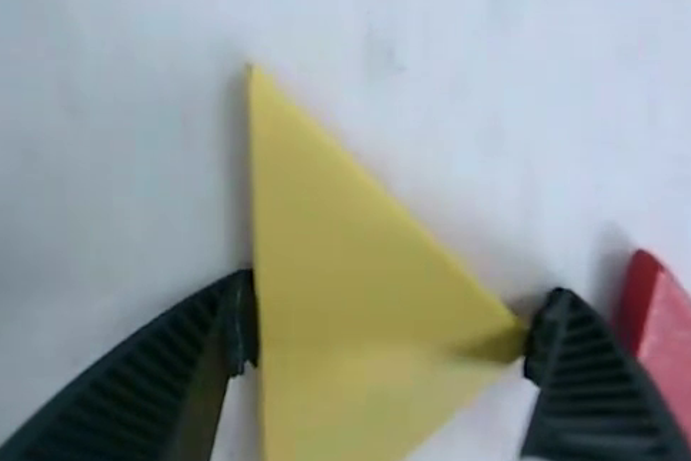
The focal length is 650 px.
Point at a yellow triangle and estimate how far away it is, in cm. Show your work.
Pixel: (330, 240)
Endpoints: (257, 303), (491, 293)
Apparent size = √((491 − 257)² + (303 − 293)²) = 234 px
Actual size ≈ 4.1 cm
Distance = focal length × actual size / apparent size = 650 × 4.1 / 234 = 11.4 cm
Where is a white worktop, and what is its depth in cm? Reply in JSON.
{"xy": [30, 69], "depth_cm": 11.3}
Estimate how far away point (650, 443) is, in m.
0.082
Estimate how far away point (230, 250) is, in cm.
11.8
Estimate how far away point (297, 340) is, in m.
0.119
